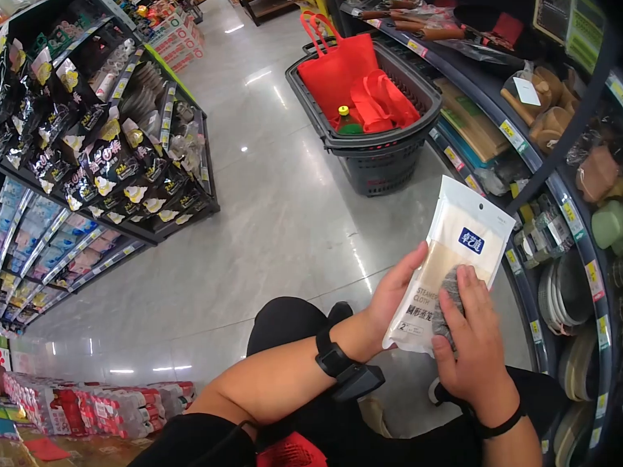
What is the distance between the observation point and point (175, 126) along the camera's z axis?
1.218 meters

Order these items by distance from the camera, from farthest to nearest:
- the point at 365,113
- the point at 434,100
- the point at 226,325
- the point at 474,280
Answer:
the point at 226,325 > the point at 365,113 > the point at 434,100 > the point at 474,280

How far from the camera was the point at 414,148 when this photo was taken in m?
0.693

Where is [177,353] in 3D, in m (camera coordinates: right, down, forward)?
(-0.641, 0.601, 0.999)

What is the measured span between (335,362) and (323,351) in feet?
0.070

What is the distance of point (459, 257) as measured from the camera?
0.269 metres

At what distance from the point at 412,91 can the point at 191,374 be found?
147.1 cm

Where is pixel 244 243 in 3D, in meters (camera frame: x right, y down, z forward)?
(-0.301, 0.046, 1.101)

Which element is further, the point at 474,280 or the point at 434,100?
the point at 434,100

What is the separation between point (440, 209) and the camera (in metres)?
0.262

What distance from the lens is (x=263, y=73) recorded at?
155.2cm

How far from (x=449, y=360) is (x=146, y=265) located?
61.64 inches

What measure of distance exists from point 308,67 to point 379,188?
50.0 centimetres

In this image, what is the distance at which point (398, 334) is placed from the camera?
26.3 cm

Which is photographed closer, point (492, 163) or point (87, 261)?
point (492, 163)

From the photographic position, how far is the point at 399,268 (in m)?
0.262

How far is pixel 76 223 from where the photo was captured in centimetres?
82.8

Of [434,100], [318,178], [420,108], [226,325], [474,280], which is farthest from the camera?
[318,178]

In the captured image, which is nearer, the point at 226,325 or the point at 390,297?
the point at 390,297

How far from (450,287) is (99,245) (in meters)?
1.712

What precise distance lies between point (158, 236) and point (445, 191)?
140.2 centimetres

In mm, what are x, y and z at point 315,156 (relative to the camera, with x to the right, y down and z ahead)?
(22, -363, 1155)

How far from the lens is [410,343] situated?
26.7 cm
